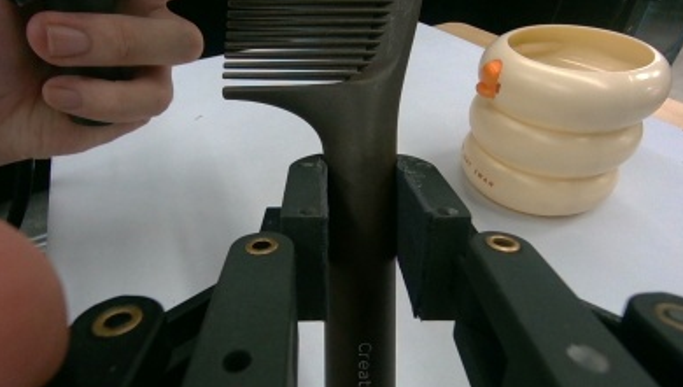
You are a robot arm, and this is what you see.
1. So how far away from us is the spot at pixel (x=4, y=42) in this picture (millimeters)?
around 142 millimeters
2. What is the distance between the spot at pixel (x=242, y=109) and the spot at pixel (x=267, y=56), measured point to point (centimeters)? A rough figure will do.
around 30 centimeters
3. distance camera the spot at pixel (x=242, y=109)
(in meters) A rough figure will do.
around 0.39 meters
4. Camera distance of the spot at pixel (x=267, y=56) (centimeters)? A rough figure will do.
around 10 centimeters
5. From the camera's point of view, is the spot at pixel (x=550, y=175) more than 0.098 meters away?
yes
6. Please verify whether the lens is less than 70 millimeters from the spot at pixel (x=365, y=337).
no
